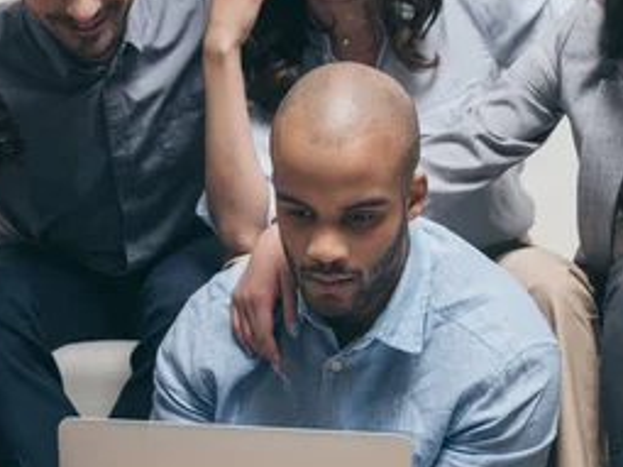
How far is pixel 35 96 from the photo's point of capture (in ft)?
6.87

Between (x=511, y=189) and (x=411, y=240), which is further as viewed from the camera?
(x=511, y=189)

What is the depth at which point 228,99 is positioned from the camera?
1.99 metres

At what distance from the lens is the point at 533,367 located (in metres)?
1.61

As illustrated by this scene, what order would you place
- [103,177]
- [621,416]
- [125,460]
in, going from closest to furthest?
[125,460] < [621,416] < [103,177]

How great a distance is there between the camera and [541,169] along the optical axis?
2.90 metres

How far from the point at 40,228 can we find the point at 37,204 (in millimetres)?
34

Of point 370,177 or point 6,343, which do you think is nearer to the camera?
point 370,177

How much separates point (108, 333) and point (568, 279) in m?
0.63

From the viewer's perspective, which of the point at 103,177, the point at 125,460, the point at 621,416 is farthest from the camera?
the point at 103,177

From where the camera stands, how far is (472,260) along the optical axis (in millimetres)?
1692

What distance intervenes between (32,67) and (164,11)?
187mm

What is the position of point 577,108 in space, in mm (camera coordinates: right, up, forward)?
(317, 148, 1953)

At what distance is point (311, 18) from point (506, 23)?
254 mm

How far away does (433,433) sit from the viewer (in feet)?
5.21

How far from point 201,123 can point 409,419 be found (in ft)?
2.26

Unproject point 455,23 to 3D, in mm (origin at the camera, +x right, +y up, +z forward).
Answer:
(185, 270, 2113)

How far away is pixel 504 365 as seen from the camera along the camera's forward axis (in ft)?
5.24

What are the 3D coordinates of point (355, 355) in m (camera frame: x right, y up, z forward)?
(0.04, -0.12, 1.62)

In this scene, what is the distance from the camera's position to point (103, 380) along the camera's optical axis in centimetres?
206

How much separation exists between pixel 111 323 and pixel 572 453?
0.68m

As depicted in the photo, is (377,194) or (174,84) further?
(174,84)

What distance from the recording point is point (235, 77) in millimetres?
2007
